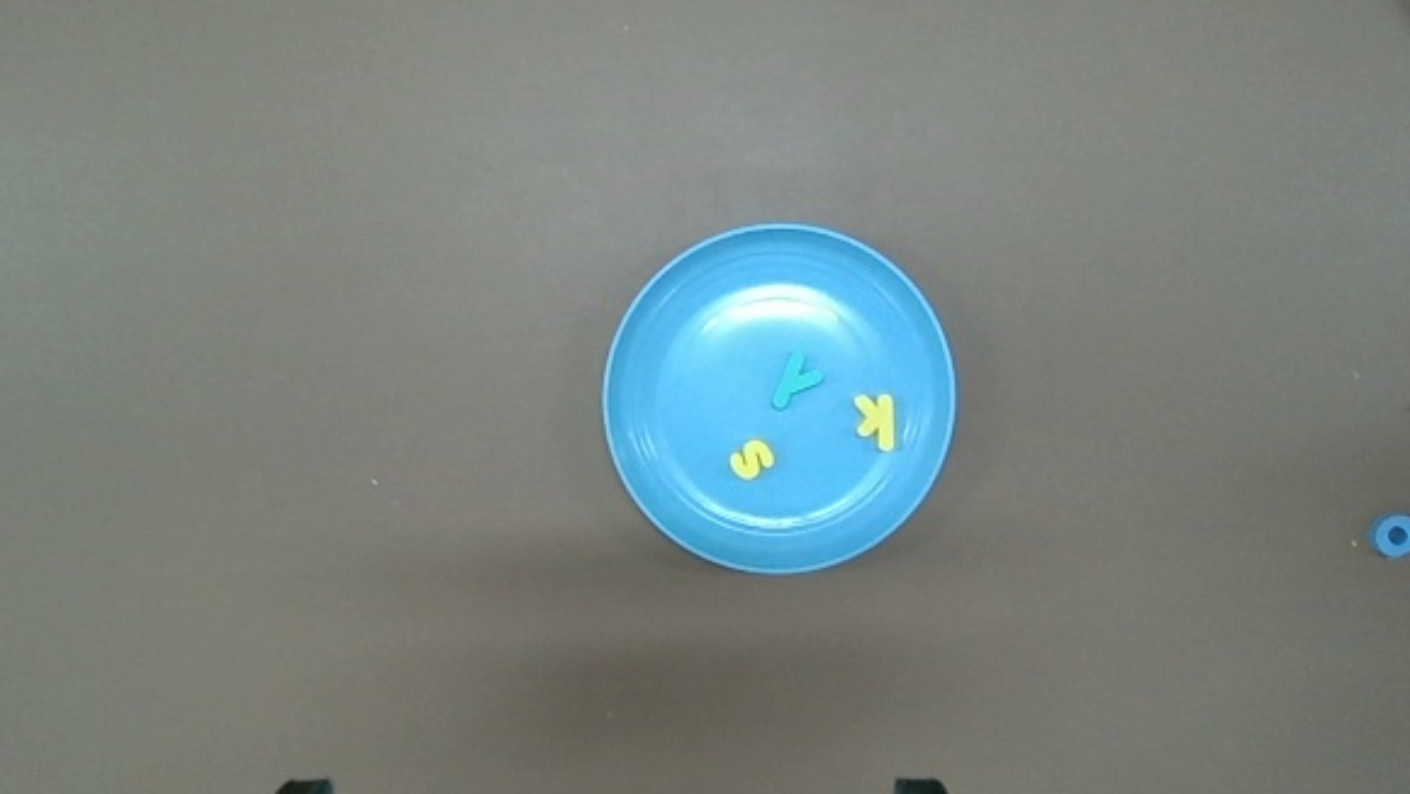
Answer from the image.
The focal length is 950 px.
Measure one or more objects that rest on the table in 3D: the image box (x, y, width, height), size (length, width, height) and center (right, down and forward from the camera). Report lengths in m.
blue plate: [604, 224, 351, 348]; [0.192, 0.192, 0.022]; [0.041, 0.002, 0.547] m

